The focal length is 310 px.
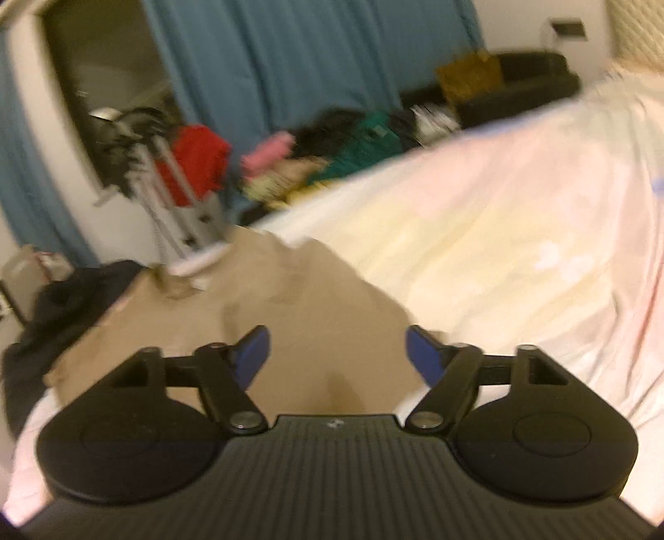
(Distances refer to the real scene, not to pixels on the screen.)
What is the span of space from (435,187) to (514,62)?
1.181 metres

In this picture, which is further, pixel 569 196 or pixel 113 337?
pixel 113 337

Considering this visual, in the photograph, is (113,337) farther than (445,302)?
Yes

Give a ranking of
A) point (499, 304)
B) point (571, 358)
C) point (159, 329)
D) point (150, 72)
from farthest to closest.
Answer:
point (150, 72) → point (159, 329) → point (499, 304) → point (571, 358)

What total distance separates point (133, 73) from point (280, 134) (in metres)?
0.997

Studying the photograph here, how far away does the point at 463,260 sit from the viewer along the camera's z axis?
28.6 centimetres

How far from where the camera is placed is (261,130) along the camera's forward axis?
4.210 feet

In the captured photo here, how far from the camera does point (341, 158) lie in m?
1.060

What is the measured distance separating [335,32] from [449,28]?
24.58 inches

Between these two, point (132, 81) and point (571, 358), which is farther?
point (132, 81)

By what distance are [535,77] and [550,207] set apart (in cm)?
115.3

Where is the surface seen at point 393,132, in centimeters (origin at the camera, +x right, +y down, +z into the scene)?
(18.8, -42.6, 96.4)

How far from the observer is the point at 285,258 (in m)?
0.370

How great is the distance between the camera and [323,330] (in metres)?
0.270

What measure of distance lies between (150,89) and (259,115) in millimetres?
722

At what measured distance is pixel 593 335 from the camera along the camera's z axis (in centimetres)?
16.5

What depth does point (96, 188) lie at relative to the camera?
4.379 feet

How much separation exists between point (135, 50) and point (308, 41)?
39.11 inches

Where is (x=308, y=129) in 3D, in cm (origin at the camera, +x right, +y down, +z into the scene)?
(-11.4, -52.9, 117.9)

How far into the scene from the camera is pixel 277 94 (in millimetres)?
1244

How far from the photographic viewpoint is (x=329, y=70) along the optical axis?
1.248 meters

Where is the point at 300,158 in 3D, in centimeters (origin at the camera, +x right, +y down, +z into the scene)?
(-14.2, -39.4, 115.9)

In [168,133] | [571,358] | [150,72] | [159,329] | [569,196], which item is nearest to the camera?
[571,358]
